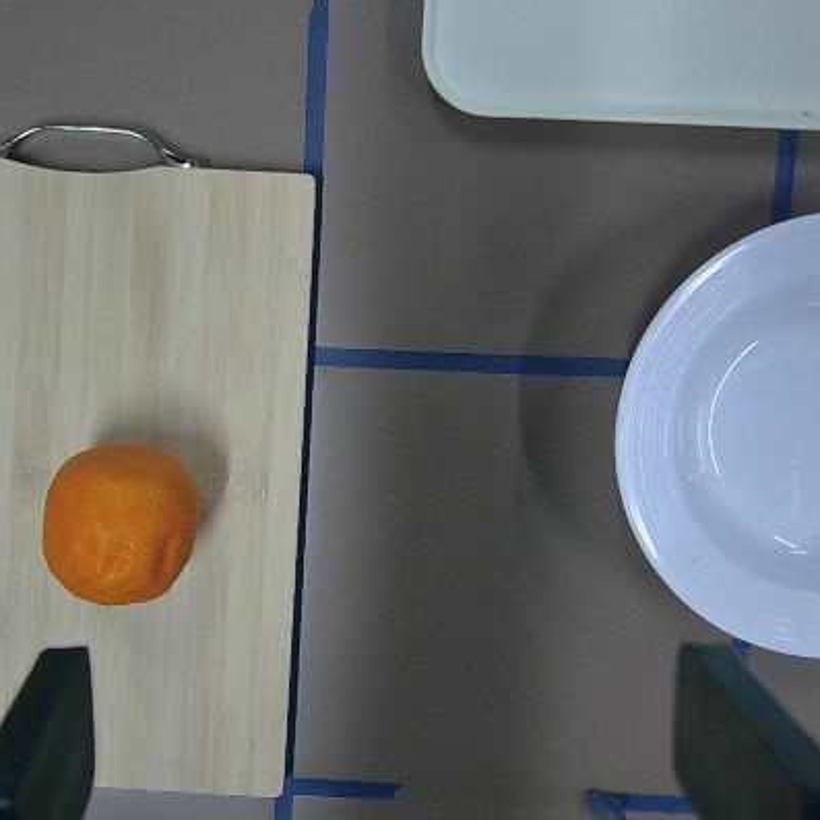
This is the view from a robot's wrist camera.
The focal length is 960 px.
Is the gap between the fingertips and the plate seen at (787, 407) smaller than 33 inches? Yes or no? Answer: yes
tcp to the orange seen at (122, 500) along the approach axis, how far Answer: Still 26.7 centimetres.
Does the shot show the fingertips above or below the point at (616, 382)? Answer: The fingertips appear below the point at (616, 382) in the shot.
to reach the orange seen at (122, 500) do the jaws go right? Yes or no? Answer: no
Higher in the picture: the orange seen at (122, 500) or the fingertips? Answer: In the picture, the orange seen at (122, 500) appears higher than the fingertips.
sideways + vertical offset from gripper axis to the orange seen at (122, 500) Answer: It's 9.5 centimetres left and 5.1 centimetres down.
